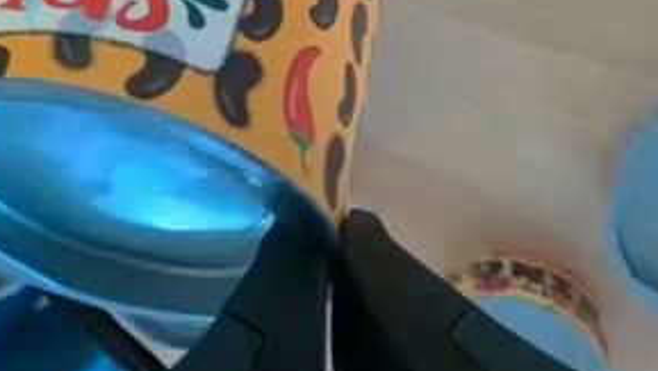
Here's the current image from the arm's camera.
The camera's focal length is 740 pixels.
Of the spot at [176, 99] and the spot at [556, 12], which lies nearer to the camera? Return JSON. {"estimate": "spot at [176, 99]"}
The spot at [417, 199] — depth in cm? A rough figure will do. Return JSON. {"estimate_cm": 27}
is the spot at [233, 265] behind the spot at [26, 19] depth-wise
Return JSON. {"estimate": true}
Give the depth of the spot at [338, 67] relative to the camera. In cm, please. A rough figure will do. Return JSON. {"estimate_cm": 10}
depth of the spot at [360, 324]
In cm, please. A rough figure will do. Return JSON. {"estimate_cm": 8}
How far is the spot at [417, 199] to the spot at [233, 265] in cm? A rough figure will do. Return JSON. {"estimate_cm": 15}
